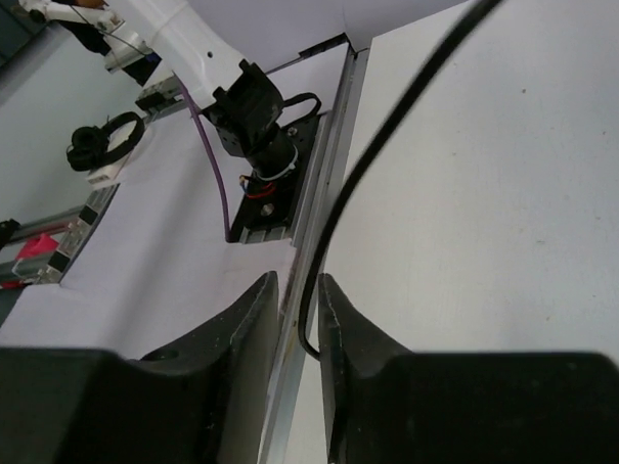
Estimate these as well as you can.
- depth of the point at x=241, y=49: 30.6 in.
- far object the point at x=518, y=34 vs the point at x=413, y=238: The point at x=518, y=34.
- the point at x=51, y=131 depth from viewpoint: 83.5 in.
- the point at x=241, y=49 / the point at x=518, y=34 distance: 19.5 in.
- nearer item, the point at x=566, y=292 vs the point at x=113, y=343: The point at x=566, y=292.
